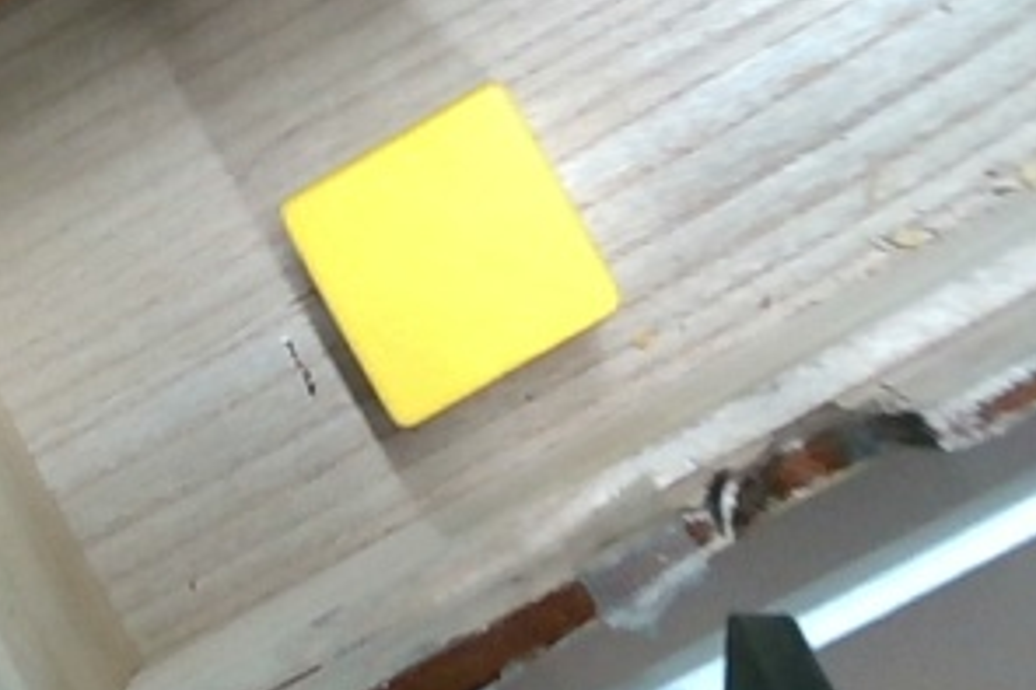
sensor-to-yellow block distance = 25.5 centimetres.
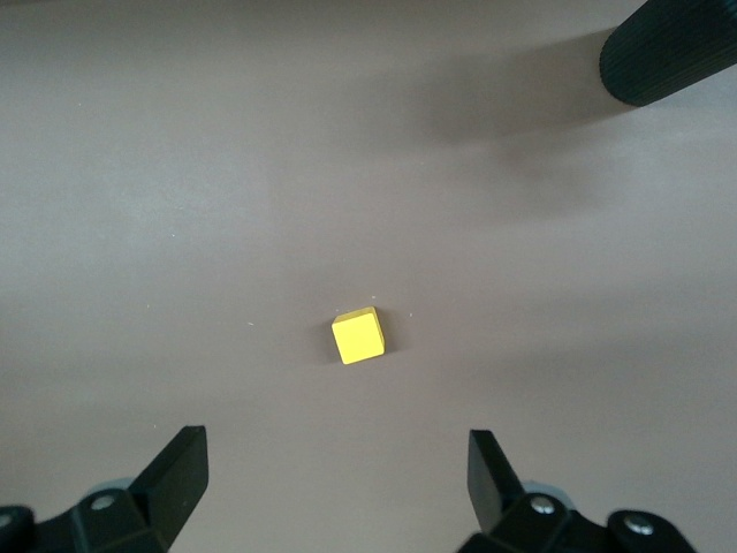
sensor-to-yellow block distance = 49.7 centimetres.
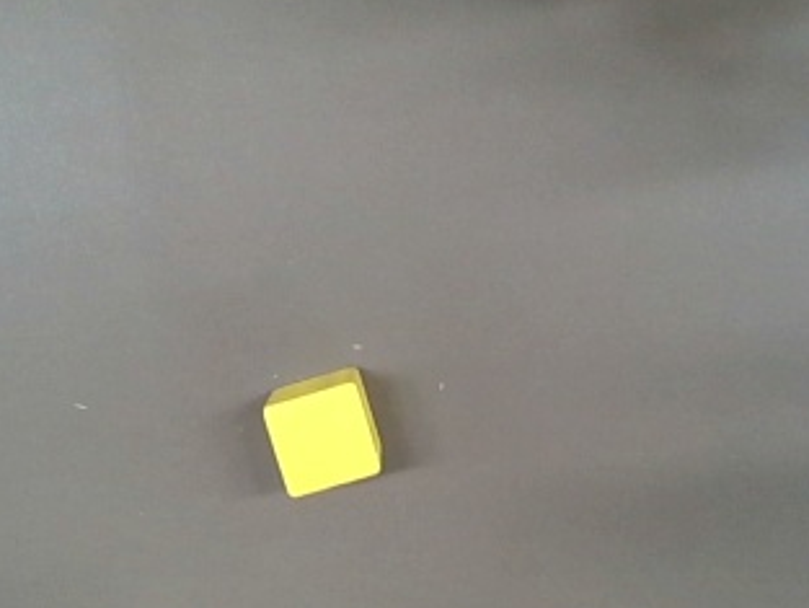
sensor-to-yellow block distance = 49.7 centimetres.
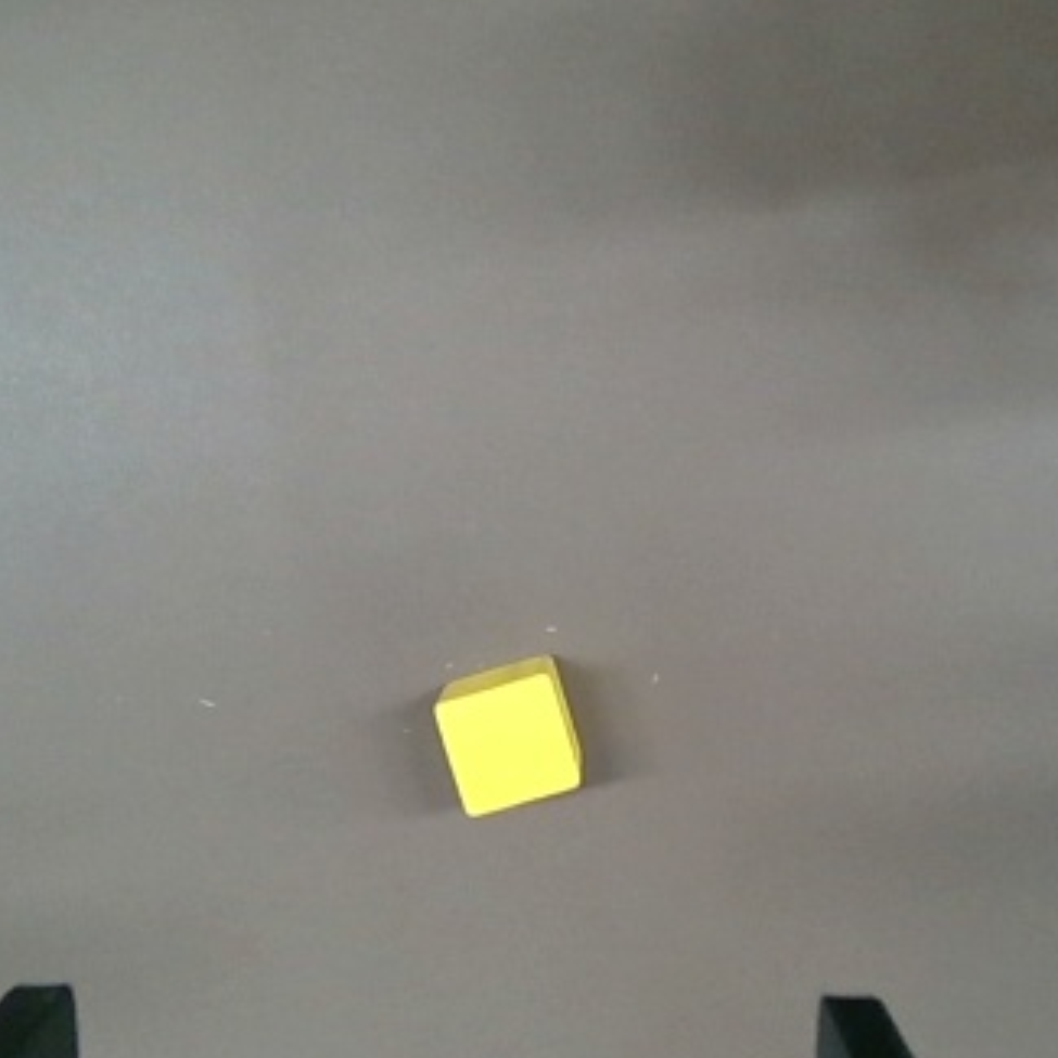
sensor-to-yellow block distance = 50.4 centimetres.
